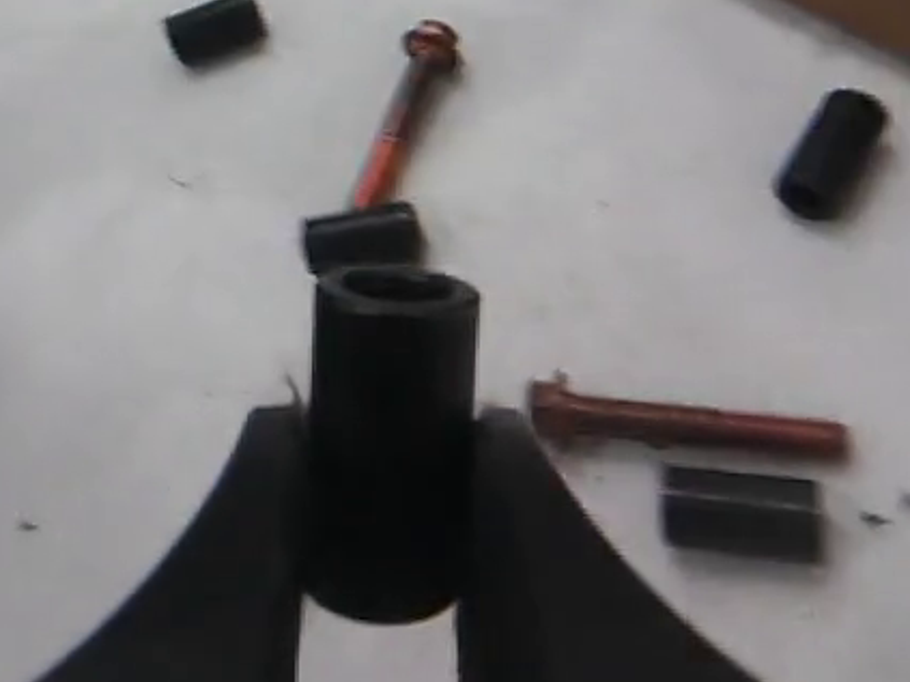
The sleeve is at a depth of 10 centimeters.
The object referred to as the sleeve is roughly 4 centimeters long.
